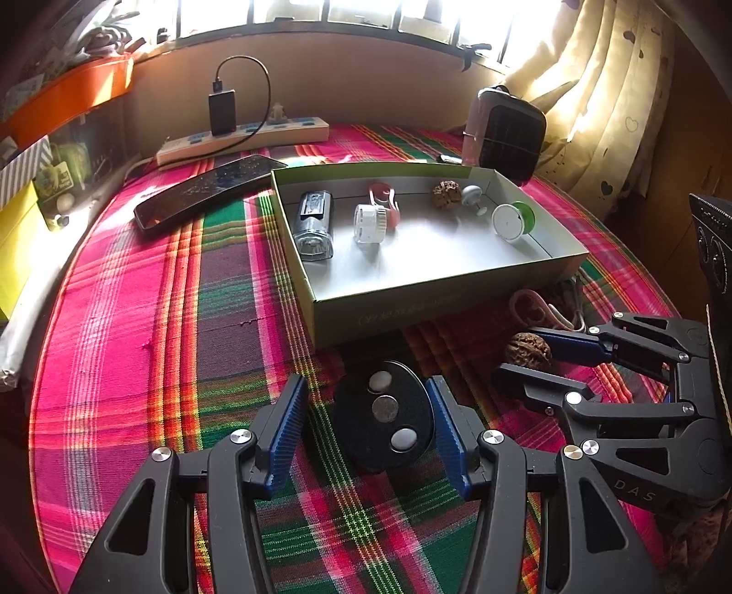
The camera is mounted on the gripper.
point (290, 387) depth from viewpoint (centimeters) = 10.5
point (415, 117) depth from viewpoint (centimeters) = 49.2
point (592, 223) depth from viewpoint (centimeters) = 34.7
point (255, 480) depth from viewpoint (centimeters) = 6.3
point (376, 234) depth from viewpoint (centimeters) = 18.3
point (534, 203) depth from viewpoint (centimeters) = 23.1
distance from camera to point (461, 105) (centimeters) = 48.3
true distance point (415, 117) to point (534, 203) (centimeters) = 40.5
